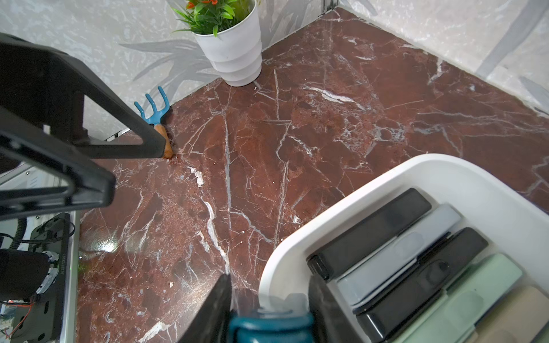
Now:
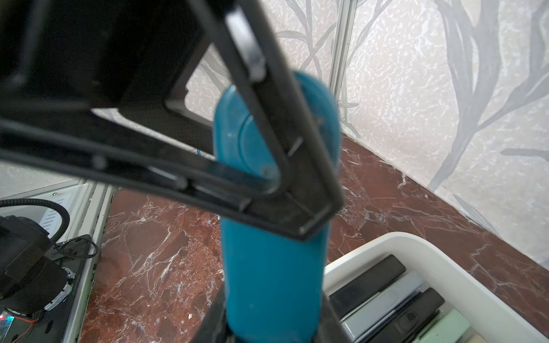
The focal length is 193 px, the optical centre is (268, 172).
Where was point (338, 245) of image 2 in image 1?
[335, 183]
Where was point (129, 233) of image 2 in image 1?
hidden
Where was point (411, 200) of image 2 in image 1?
[448, 99]
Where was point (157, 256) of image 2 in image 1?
[133, 225]
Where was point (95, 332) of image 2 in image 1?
[88, 306]
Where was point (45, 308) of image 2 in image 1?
[37, 292]
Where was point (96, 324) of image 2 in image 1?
[88, 299]
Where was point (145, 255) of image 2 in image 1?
[121, 225]
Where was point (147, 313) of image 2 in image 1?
[131, 285]
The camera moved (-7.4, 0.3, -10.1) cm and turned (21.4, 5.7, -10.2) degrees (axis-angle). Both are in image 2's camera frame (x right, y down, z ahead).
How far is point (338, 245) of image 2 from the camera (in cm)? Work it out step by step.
In image 1: (335, 183)
Lens distortion: small
Corrected for the turn = (335, 183) rotated by (-21.4, -5.7, 10.2) degrees = (310, 270)
Shift in x = 310 - 338 = -28 px
Pixels from centre = 310 - 268 = 42 px
Depth = (focal length * move right - pixels from centre * move ahead) / shift = (193 * (-7.4) - 42 * (-10.1)) / (-28) = (-1428.2 - (-424.2)) / (-28) = -1004 / (-28) = 35.9 cm
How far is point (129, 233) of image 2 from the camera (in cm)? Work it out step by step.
In image 1: hidden, so can't triangulate
Estimated depth ~ 40.0 cm
